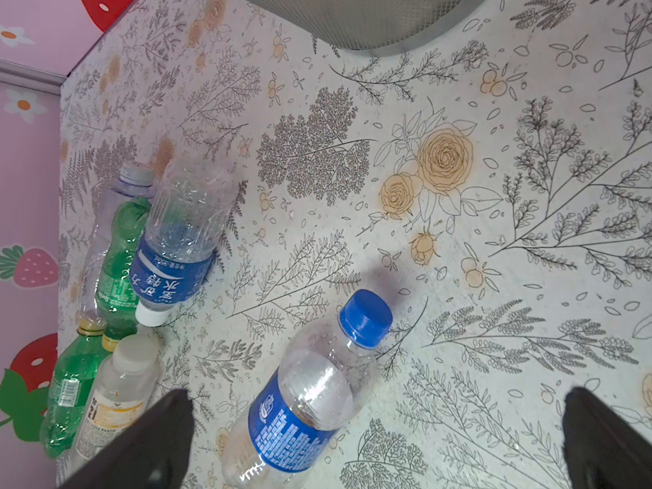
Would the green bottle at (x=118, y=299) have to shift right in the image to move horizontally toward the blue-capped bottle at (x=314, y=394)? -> yes
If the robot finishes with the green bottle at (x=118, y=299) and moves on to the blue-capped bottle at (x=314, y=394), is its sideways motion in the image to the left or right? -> right
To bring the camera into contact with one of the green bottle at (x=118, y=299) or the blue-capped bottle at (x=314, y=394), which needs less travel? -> the blue-capped bottle
